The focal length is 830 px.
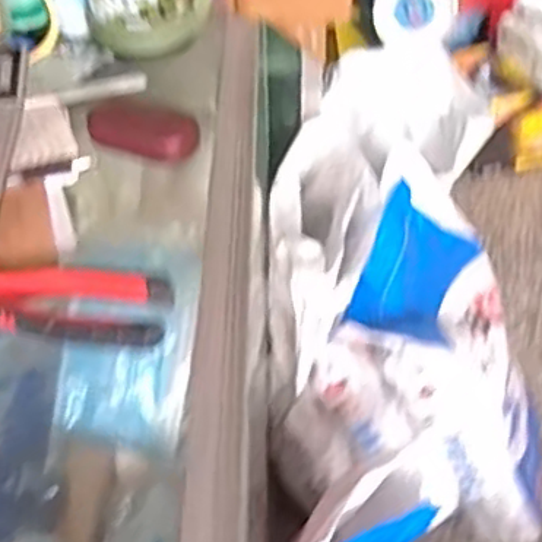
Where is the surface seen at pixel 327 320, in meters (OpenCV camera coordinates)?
(0.070, 0.061, 1.024)

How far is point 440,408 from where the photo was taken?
112.9cm

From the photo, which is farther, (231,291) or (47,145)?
(47,145)

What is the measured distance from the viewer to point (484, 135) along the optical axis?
1257 mm

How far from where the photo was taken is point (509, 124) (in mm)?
1888

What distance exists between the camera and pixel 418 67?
1391 mm

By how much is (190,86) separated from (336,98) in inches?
21.17

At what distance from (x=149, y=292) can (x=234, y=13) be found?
36.8 cm

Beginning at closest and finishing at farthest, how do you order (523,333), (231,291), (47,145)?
(231,291) < (47,145) < (523,333)

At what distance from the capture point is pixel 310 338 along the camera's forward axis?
1.030 m

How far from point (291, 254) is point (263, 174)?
15.6cm

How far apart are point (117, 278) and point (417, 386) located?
66.8 centimetres

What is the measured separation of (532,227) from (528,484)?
29.19 inches

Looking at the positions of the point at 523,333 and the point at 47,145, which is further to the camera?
the point at 523,333

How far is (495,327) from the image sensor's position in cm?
121.3

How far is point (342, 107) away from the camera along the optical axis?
1.357 meters

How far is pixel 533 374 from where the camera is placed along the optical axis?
5.208 ft

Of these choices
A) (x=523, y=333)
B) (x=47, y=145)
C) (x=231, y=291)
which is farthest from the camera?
(x=523, y=333)

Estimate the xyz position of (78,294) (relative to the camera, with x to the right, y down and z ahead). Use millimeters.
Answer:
(-121, 14, 521)

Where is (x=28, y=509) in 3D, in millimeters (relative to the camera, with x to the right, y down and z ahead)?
(-178, 174, 615)

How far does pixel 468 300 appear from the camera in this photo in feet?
4.069

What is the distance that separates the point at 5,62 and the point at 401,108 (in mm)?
871
